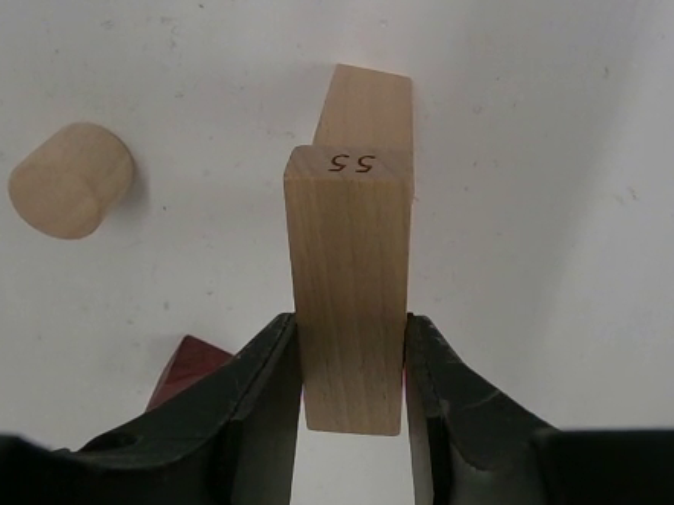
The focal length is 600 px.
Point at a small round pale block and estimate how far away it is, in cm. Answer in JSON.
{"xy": [63, 188], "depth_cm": 18.4}
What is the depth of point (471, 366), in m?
0.263
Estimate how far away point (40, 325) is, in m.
0.257
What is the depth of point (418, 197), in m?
0.215
